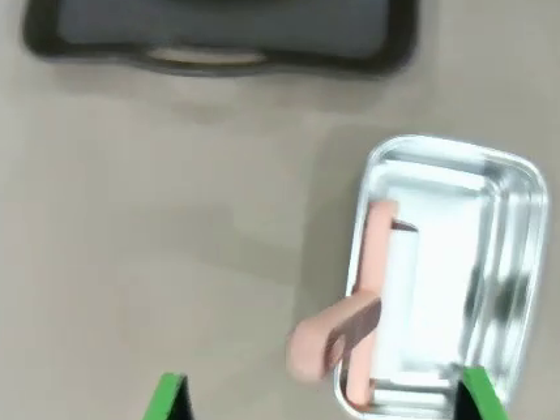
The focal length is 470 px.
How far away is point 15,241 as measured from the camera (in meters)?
0.34

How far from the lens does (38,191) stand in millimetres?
336

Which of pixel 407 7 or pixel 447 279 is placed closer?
pixel 407 7

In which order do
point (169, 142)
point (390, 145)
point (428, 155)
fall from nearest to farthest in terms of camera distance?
point (390, 145) → point (428, 155) → point (169, 142)

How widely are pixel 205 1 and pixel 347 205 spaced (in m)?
0.18

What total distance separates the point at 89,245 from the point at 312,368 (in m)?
0.22

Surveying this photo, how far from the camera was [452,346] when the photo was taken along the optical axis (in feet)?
1.12

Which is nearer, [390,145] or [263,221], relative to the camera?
[390,145]

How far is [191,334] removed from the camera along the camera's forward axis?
0.34 m

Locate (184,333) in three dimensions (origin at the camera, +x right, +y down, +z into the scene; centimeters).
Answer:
(-7.2, 9.1, 34.1)

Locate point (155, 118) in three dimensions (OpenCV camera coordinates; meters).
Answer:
(-0.090, -0.068, 0.334)

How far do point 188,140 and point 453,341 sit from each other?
25.2cm

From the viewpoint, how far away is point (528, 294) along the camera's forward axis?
286 mm

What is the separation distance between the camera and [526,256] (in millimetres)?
293

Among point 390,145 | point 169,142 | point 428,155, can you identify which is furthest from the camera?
point 169,142

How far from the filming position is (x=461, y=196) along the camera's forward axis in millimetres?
338

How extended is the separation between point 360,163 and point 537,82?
0.535 ft

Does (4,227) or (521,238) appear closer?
(521,238)

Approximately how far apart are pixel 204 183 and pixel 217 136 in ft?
0.11

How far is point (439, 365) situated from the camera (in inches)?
13.46

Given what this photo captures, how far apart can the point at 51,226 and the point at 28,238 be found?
24 millimetres

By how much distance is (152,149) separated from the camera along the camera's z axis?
33.5cm

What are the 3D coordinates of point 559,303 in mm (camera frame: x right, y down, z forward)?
(232, 75, 342)
